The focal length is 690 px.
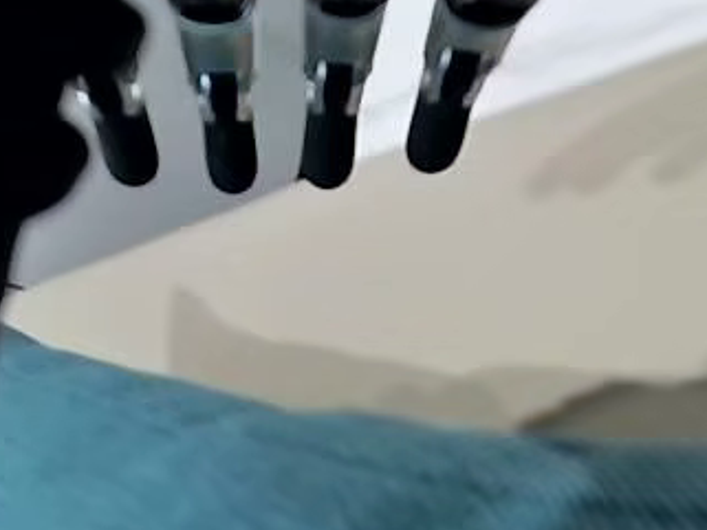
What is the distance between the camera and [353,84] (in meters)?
0.16

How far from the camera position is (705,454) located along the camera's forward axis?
0.13m

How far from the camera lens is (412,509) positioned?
0.478ft

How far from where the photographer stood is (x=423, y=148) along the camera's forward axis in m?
0.17

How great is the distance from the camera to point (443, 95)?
15.2 centimetres

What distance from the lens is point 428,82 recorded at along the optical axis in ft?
0.50

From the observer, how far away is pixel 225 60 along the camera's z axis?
148mm
